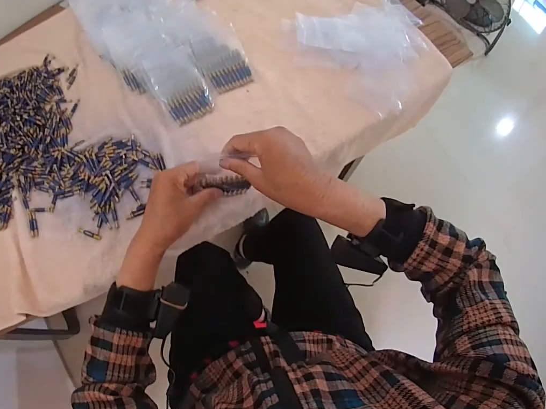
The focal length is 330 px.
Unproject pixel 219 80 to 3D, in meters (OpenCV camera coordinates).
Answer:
(-0.081, -0.196, 0.495)

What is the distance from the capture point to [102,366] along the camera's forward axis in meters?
0.305

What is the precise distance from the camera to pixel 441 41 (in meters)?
0.566

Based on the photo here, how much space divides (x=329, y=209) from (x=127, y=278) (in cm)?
23.0

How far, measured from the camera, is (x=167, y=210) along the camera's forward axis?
356mm

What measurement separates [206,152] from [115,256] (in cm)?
19.2

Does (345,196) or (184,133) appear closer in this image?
(345,196)

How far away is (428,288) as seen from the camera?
0.343 meters

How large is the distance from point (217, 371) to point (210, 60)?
49.0 centimetres

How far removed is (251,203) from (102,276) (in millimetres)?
228

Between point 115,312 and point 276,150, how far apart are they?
9.83 inches

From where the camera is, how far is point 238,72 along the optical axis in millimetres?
501

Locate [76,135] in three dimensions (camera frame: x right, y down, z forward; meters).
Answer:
(-0.315, -0.109, 0.458)

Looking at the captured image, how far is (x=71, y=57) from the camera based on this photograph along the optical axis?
0.511m

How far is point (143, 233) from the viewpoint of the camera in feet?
1.149

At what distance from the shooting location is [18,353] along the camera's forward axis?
2.520 feet

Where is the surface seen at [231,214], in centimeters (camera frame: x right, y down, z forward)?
(-5.7, 1.4, 45.5)

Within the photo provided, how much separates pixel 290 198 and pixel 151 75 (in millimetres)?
299

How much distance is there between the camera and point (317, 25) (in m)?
0.521
